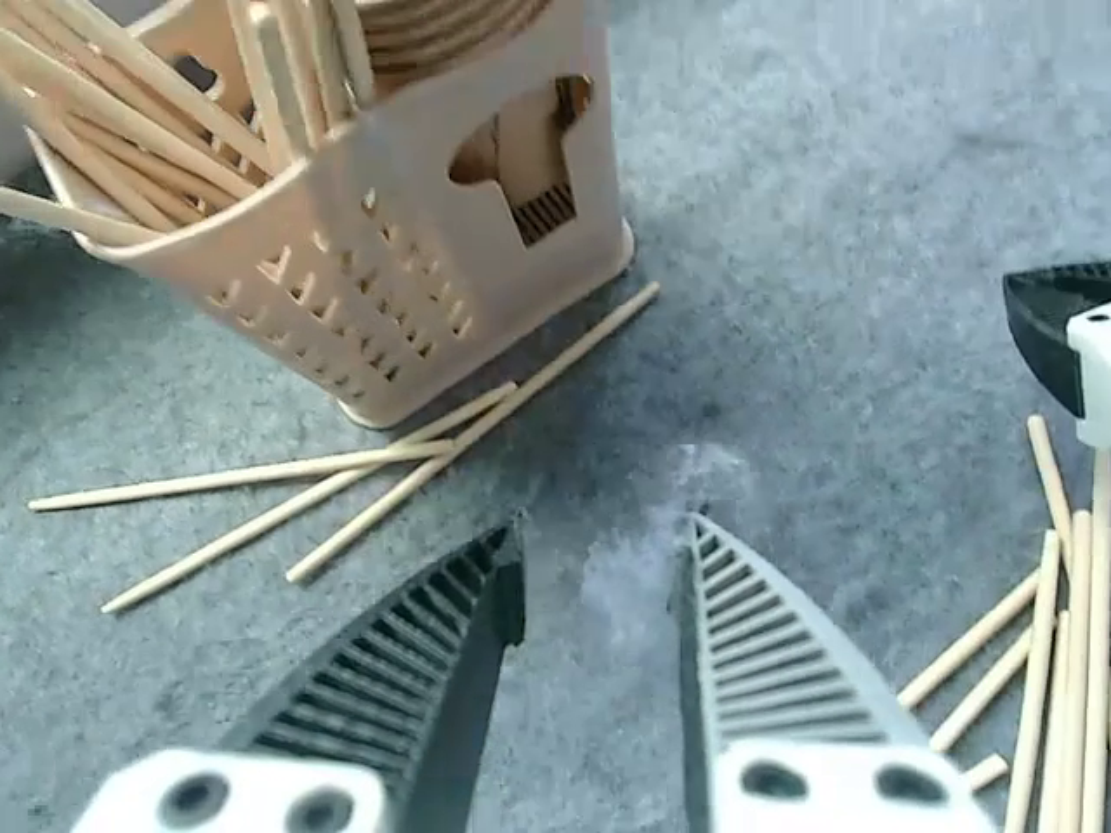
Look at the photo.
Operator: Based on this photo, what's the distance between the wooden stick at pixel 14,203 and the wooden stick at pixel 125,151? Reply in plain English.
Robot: approx 2.1 inches
